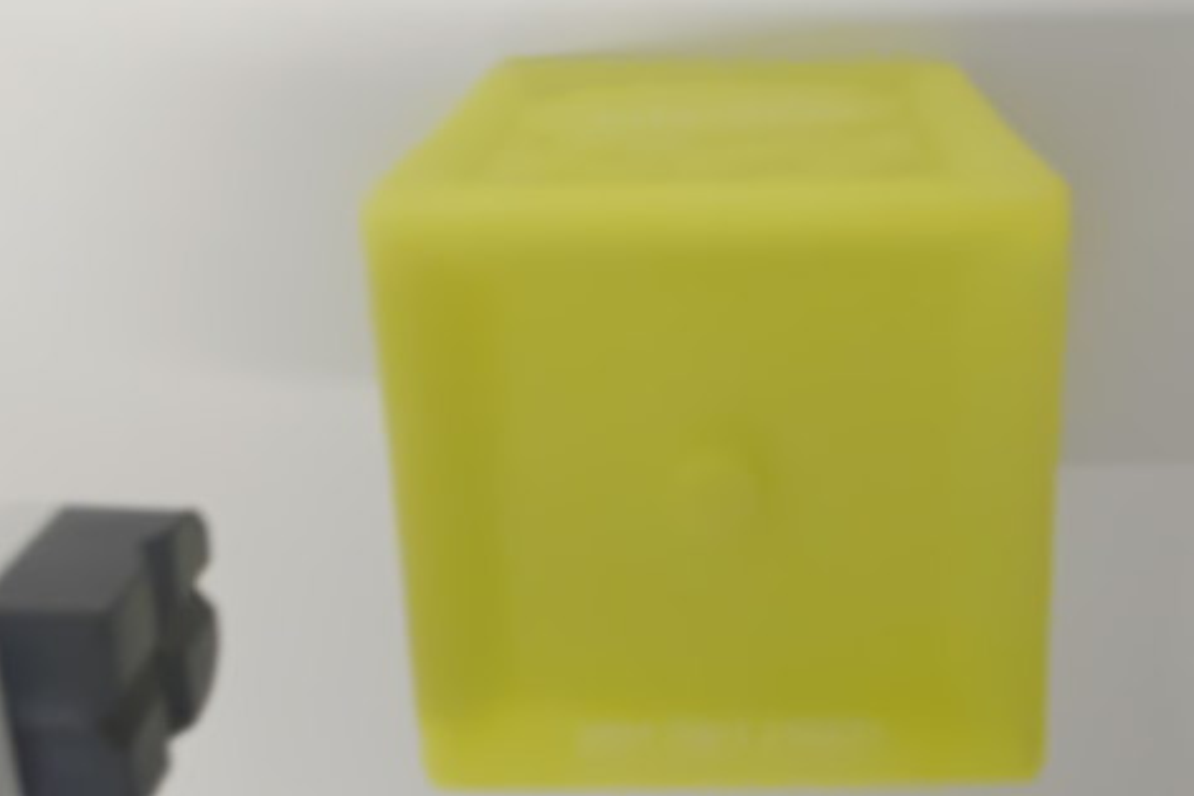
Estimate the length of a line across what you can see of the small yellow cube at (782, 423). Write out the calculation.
Physical size ≈ 5.7 cm
Edge pixels: (389, 423), (1055, 423)
Size in pixels = 1055 − 389 = 666 px
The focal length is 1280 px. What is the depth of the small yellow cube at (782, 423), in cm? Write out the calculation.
Distance = focal length × physical size / size in pixels = 1280 × 5.7 / 666 = 11.0 cm
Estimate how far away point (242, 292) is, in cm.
16.0
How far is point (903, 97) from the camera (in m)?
0.14
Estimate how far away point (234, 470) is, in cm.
16.7
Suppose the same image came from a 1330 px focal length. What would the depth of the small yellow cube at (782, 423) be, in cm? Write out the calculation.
Distance = focal length × physical size / size in pixels = 1330 × 5.7 / 666 = 11.4 cm
